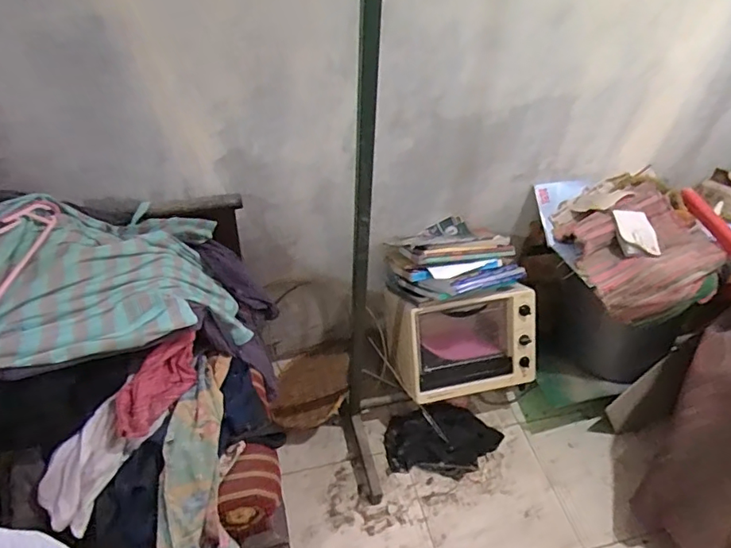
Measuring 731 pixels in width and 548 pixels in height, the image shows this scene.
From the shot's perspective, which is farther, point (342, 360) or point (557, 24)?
point (342, 360)

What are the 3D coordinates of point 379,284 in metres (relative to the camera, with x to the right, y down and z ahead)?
(0.045, 0.035, 1.696)

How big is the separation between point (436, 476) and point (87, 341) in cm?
108.3

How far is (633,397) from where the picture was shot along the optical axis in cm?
166.1

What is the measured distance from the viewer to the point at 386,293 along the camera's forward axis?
1619 mm

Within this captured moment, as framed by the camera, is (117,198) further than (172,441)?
Yes

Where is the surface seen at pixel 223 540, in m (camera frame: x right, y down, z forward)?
(-0.281, 0.527, 1.026)

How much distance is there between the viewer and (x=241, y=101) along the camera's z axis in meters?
1.22

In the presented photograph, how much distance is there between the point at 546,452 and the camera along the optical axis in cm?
164.5

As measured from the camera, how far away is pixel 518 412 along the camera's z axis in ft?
5.71

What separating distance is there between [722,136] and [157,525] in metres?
1.96

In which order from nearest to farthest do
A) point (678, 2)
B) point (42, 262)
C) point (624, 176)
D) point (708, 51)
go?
point (42, 262)
point (678, 2)
point (708, 51)
point (624, 176)

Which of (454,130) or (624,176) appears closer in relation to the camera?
(454,130)

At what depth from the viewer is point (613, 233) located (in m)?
1.47

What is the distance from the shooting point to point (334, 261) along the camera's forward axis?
158.0 centimetres

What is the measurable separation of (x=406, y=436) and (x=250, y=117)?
1039 millimetres

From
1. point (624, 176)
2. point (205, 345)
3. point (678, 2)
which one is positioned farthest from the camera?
point (624, 176)

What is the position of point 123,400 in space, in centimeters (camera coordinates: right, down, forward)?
(-44.9, 23.5, 96.3)

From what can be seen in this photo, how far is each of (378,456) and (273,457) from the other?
1.955ft

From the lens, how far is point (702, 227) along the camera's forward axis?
1.59 meters

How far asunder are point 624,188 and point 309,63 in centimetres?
106.9

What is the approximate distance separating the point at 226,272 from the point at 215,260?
53 millimetres

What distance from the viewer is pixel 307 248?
1536 millimetres
